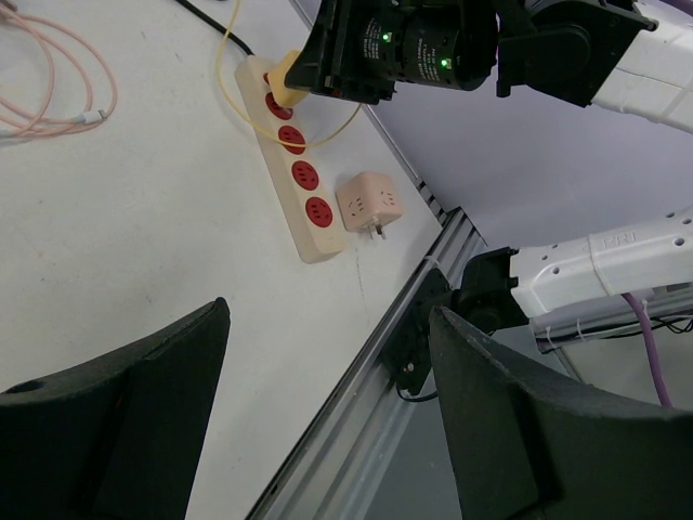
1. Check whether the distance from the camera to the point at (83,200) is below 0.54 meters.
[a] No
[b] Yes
b
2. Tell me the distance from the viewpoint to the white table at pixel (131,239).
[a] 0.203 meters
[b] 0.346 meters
b
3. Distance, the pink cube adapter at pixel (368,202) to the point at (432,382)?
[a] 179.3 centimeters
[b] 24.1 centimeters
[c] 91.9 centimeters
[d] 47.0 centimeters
b
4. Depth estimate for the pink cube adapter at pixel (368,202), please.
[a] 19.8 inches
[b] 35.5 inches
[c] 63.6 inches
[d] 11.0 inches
a
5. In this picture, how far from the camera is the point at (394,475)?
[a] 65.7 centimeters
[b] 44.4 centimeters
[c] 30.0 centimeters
b
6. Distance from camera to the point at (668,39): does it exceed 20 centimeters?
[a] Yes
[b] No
a
